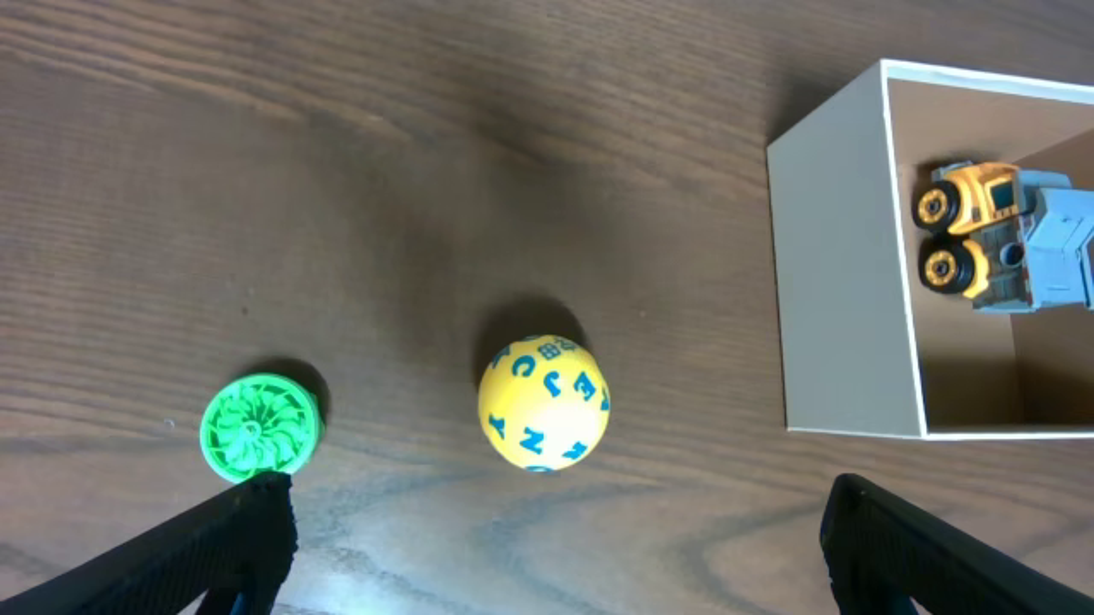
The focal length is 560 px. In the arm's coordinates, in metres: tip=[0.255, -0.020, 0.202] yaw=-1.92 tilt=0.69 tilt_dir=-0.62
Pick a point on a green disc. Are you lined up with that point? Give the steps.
Green disc: at (260, 434)
Where the gripper would land if lowered straight down: (462, 447)
Offset right in the picture ≈ -0.094 m
Offset up in the picture ≈ 0.007 m
Picture right, in the arm's axes = (cos(yaw), sin(yaw)) = (cos(-1.92), sin(-1.92)) = (-0.342, -0.940)
Picture up, in the arm's axes = (-sin(yaw), cos(yaw)) = (0.940, -0.342)
Move = offset right * picture right + offset up * picture up = -0.094 * (-0.342, -0.940) + 0.007 * (0.940, -0.342) = (0.039, 0.086) m
Goal = tip + move = (0.255, -0.020) + (0.039, 0.086) = (0.294, 0.066) m
Length of the move = sqrt(0.039^2 + 0.086^2) = 0.094 m
Lined up (within 0.02 m)? 0.094 >= 0.02, so no
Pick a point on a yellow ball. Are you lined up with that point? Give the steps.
Yellow ball: at (544, 402)
Where the gripper would land if lowered straight down: (462, 447)
Offset right in the picture ≈ 0.031 m
Offset up in the picture ≈ 0.022 m
Picture right, in the arm's axes = (cos(yaw), sin(yaw)) = (cos(-1.92), sin(-1.92)) = (-0.342, -0.940)
Picture up, in the arm's axes = (-sin(yaw), cos(yaw)) = (0.940, -0.342)
Move = offset right * picture right + offset up * picture up = 0.031 * (-0.342, -0.940) + 0.022 * (0.940, -0.342) = (0.010, -0.037) m
Goal = tip + move = (0.255, -0.020) + (0.010, -0.037) = (0.265, -0.057) m
Length of the move = sqrt(0.010^2 + (-0.037)^2) = 0.038 m
Lined up (within 0.02 m)? 0.038 >= 0.02, so no
